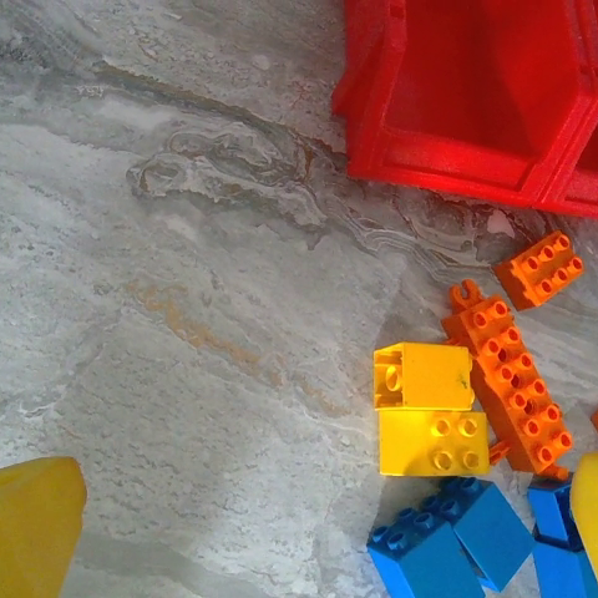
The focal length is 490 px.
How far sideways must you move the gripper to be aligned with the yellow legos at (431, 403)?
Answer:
right by 0.05m
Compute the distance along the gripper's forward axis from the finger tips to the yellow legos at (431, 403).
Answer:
0.12m
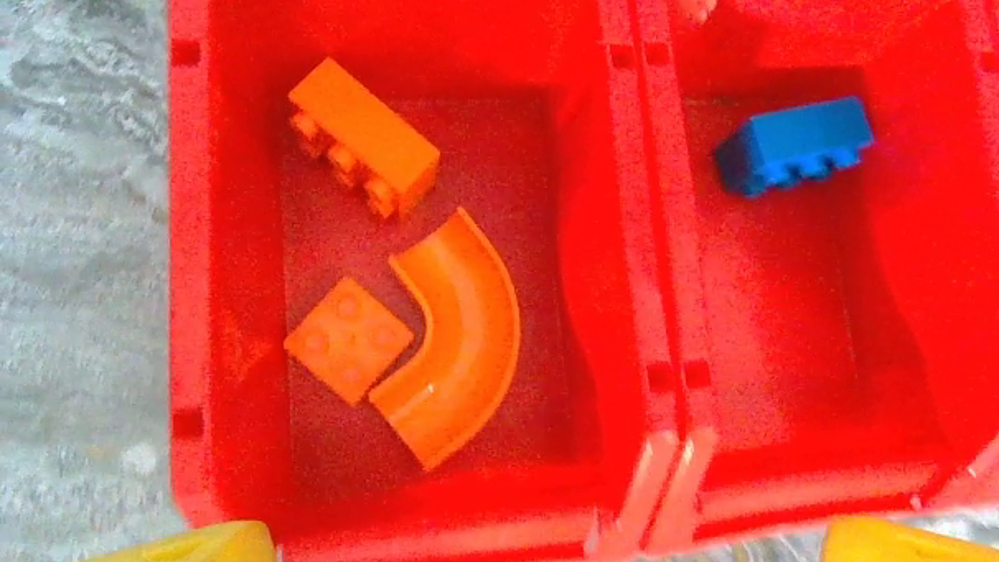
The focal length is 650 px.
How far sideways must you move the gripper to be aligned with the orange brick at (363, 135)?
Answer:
left by 0.06m
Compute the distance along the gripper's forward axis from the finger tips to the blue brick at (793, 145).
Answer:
0.17m
